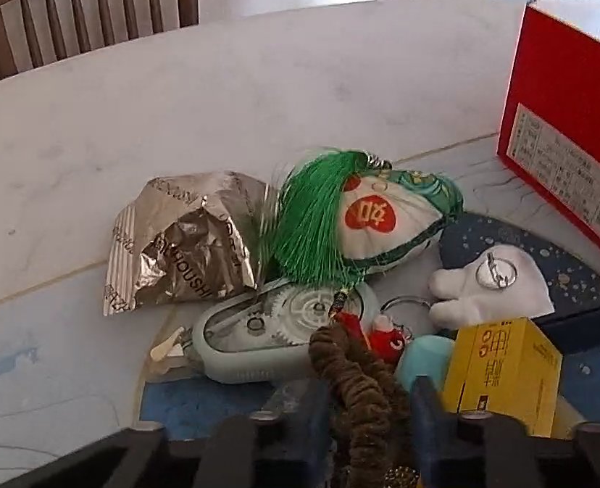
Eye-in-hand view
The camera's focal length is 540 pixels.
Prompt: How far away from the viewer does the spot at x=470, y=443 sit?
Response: Approximately 9.6 centimeters.

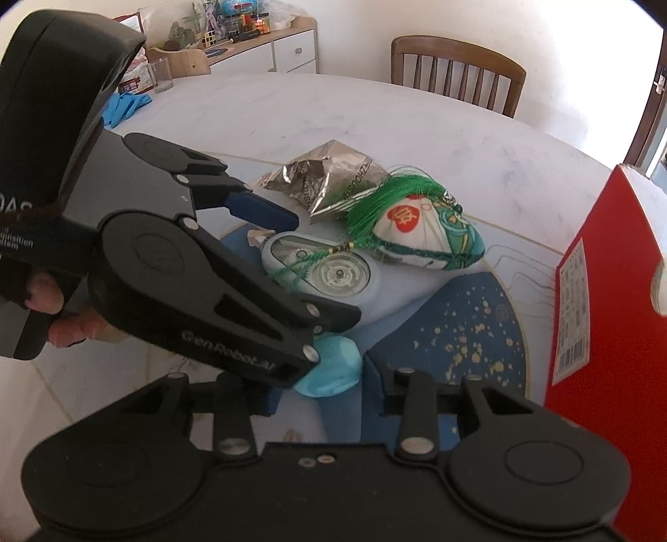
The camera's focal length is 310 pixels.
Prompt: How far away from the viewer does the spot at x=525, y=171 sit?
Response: Approximately 28.9 centimeters.

